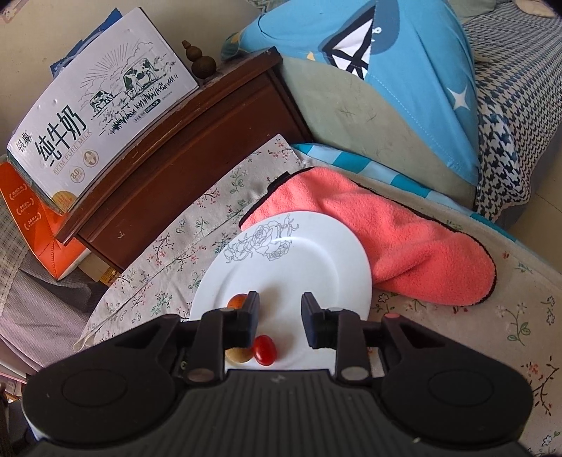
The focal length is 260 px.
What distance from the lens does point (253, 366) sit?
0.701 feet

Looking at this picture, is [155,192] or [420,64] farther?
[155,192]

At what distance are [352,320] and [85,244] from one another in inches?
19.05

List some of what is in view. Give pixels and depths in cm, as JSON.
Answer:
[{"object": "tomato", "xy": [264, 349], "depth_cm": 20.8}, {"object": "pink towel", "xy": [404, 246], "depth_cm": 19.6}, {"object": "plate", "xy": [316, 260], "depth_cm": 24.9}]

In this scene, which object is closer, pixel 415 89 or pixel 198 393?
pixel 198 393

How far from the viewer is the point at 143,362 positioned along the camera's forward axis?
0.184 feet

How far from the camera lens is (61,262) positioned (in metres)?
0.445

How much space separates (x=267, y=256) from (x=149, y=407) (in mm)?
247

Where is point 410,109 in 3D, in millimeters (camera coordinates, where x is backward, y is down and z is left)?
(-199, -117, -123)

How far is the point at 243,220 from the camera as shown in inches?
13.23

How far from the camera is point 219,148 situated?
1.328 feet

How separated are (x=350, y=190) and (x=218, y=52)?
618 mm

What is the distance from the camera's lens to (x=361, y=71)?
0.703ft

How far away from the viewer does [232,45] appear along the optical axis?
1.516ft

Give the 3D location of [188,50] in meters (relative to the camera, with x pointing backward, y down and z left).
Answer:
(-0.447, -0.412, 0.197)

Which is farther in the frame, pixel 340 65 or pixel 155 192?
pixel 155 192

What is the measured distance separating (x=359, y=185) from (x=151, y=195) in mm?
322

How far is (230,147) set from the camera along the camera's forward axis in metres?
0.412
